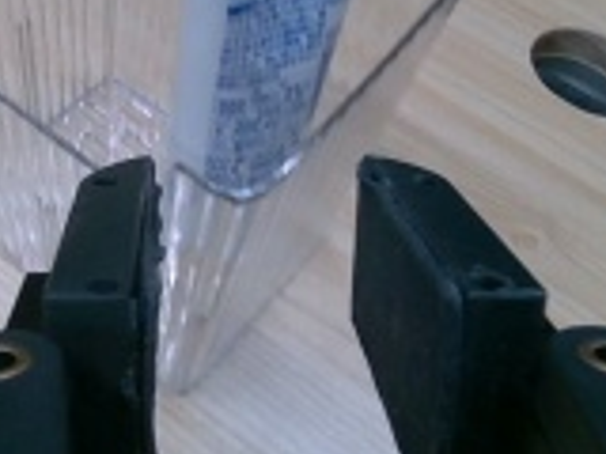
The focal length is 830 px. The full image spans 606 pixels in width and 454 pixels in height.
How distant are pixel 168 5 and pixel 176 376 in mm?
117

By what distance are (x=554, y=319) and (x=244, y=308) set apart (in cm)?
11.1

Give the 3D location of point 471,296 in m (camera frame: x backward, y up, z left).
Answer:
(-0.073, -0.006, -0.014)

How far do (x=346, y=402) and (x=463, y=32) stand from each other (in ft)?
0.568

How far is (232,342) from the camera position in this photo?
239 millimetres

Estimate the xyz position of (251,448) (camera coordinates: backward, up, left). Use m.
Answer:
(-0.230, -0.060, 0.015)

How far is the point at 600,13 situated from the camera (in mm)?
371

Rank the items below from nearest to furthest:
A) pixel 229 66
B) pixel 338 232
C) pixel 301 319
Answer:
pixel 229 66 < pixel 301 319 < pixel 338 232

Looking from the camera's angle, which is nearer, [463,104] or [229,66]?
[229,66]

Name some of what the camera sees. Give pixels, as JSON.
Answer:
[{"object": "clear ribbed plastic cup", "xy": [17, 35]}]

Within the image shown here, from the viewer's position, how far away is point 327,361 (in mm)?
250

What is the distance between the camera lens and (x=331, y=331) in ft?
0.838

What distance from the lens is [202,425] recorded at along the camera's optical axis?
0.755 feet

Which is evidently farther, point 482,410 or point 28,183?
point 28,183

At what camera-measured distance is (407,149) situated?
302 millimetres

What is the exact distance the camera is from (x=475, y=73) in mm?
331

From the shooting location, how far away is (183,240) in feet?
0.528

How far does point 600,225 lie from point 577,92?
3.08 inches
